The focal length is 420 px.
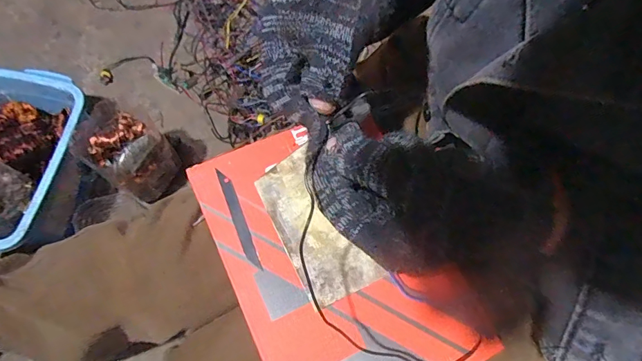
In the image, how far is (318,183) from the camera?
23.5cm

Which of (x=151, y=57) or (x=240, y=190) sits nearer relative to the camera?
(x=240, y=190)

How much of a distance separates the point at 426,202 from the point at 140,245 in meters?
0.255

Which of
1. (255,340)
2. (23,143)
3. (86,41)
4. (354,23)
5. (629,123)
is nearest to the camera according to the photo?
(629,123)

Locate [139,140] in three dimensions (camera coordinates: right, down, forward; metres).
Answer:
(-0.274, -0.060, 0.631)

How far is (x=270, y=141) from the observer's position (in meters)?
0.324

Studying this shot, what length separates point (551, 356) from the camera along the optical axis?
0.832ft

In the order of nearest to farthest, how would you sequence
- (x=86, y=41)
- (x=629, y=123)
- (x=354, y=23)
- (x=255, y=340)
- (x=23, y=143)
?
(x=629, y=123) → (x=354, y=23) → (x=255, y=340) → (x=23, y=143) → (x=86, y=41)

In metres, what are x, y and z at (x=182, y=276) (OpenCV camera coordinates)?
(-0.113, 0.078, 0.341)

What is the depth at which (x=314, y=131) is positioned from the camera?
0.796ft

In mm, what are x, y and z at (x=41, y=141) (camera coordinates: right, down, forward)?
(-441, -62, 659)

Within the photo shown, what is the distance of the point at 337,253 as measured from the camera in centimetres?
29.9

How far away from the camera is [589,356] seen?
0.753 feet

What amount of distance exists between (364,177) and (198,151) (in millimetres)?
634

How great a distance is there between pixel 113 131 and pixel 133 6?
0.381m

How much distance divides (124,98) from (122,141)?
20.1cm

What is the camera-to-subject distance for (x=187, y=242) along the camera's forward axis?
345 mm

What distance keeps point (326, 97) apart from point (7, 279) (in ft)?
1.662

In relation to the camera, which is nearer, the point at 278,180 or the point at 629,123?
the point at 629,123

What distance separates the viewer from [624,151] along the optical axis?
195 mm

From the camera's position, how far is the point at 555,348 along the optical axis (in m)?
0.247

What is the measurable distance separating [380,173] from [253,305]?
5.26 inches

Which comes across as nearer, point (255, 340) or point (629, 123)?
point (629, 123)
